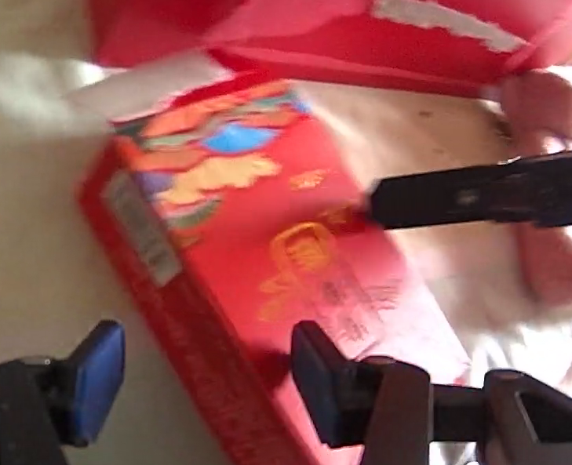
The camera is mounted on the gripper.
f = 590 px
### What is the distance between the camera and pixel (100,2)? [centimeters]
Approx. 21.7 centimeters

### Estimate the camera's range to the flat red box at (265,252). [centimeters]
Approx. 17.3 centimeters

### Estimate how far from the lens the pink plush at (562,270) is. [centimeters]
Approx. 28.7 centimeters

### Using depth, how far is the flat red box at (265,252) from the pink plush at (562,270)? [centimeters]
Approx. 19.3 centimeters

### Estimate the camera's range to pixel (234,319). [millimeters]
Approx. 158 millimeters

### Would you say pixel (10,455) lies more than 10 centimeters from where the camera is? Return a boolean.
False

